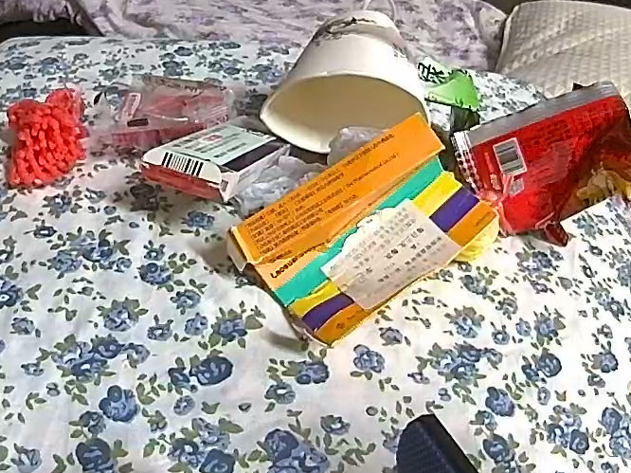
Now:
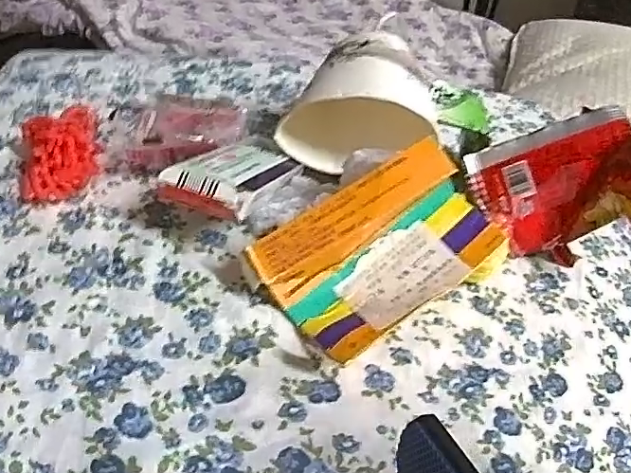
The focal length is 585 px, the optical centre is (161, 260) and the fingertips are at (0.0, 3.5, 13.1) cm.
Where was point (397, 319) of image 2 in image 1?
[386, 298]
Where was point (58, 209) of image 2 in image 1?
[44, 193]
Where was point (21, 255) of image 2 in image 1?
[6, 240]
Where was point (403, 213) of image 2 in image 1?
[390, 192]
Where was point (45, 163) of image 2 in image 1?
[30, 147]
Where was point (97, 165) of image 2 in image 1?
[82, 148]
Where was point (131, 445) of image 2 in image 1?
[116, 429]
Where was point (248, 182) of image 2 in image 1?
[234, 162]
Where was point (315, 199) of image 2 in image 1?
[302, 178]
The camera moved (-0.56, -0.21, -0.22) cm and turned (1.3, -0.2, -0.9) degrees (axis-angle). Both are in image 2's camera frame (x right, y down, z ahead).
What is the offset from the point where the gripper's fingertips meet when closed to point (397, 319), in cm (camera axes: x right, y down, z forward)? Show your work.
In image 1: (386, 298)
Lens distortion: too large to triangulate
Depth by eye ≈ 23.2 cm
Right of the camera ≈ 10.0 cm
Down from the camera ≈ 2.5 cm
Offset = (right, down, depth) - fingertips = (10.0, 2.5, 23.2) - (0.0, 3.5, 13.1) = (10.0, -1.0, 10.1) cm
Between the fingers? no
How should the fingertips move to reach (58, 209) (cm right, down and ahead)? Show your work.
In image 1: (44, 193)
Lens distortion: small
Without the rotation = (44, 193) rotated by (-1.3, 0.2, 0.9) degrees = (47, 205)
Disparity in x = 47 - 58 = -11 px
Pixels from centre = 47 - 161 = -114 px
Depth = (focal length · move right - pixels from centre · move ahead) / disparity = (585 · (-0.56) - (-114) · (-0.22)) / (-11) = (-327.6 - 25.08) / (-11) = -352.68 / (-11) = 32.1 cm
Right of the camera = (x - centre x) · depth / focal length = (58 - 161) · 32.1 / 585 = -5.7 cm
Down from the camera = (y - centre y) · depth / focal length = (209 - 260) · 32.1 / 585 = -2.8 cm
Offset = (right, down, depth) - fingertips = (-5.7, -2.8, 32.1) - (0.0, 3.5, 13.1) = (-5.7, -6.3, 19.0) cm
Between the fingers? no
